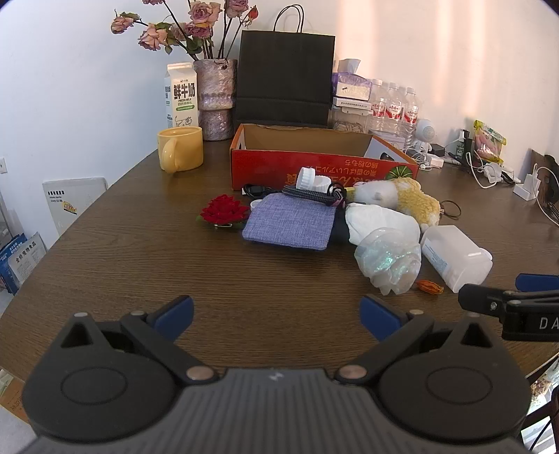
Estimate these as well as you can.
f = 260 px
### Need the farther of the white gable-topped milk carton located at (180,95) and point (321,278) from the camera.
white gable-topped milk carton located at (180,95)

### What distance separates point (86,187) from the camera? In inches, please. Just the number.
34.5

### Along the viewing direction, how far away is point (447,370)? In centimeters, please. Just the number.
5.2

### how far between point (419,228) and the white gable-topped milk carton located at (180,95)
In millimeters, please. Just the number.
620

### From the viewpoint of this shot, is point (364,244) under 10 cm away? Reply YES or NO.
NO

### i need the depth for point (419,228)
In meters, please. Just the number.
0.318

